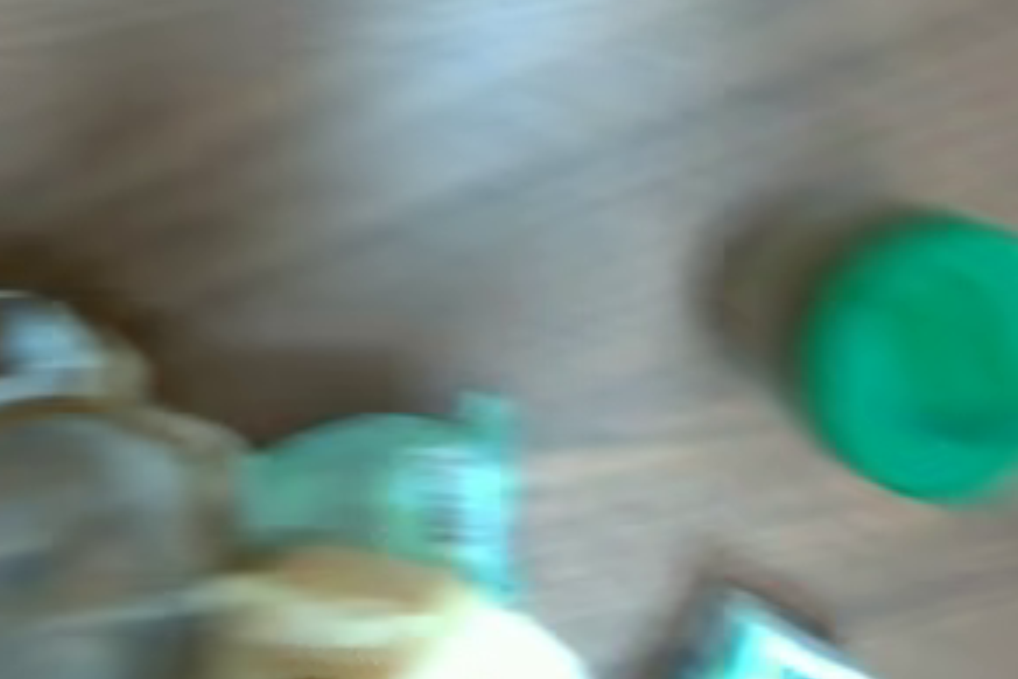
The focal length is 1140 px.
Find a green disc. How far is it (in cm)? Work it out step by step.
Location: (939, 344)
Opposite edges: (877, 481), (1003, 228)
Apparent size = √((1003 − 877)² + (481 − 228)²) = 283 px
Physical size ≈ 6.4 cm
Distance = focal length × physical size / apparent size = 1140 × 6.4 / 283 = 25.8 cm
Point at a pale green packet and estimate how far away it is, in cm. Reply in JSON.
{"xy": [386, 484], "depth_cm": 30.9}
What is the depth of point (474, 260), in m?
0.324
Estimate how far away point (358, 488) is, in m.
0.309
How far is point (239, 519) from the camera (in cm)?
28.7
